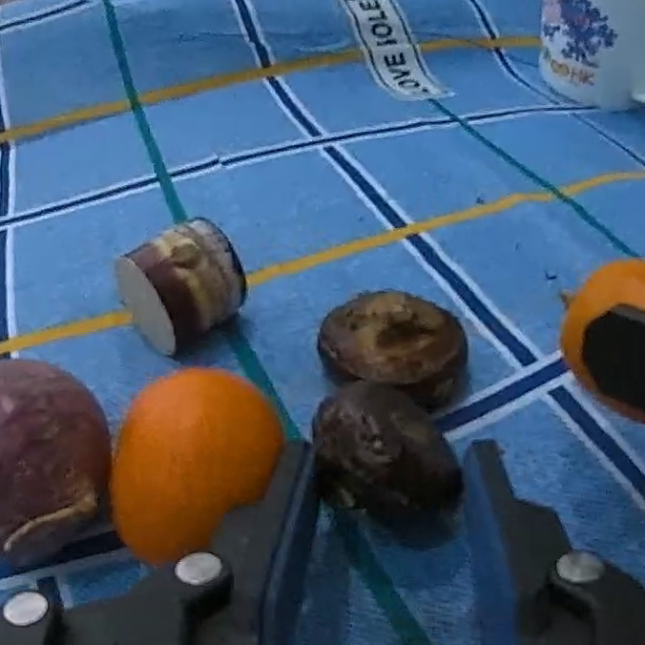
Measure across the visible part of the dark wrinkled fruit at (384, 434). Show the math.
Actual span ~ 3.0 cm
Opposite edges: (379, 383), (393, 520)
Apparent span = sqrt((393 - 379)**2 + (520 - 383)**2) = 138 px
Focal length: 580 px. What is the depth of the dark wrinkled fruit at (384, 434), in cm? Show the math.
Distance from the camera = focal length * actual span / apparent span = 580 * 3.0 / 138 = 12.6 cm
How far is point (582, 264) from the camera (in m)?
0.212
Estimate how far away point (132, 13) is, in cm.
28.1
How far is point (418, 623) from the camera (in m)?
0.122
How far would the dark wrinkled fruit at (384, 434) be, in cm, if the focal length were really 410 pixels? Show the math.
Distance from the camera = focal length * actual span / apparent span = 410 * 3.0 / 138 = 8.9 cm
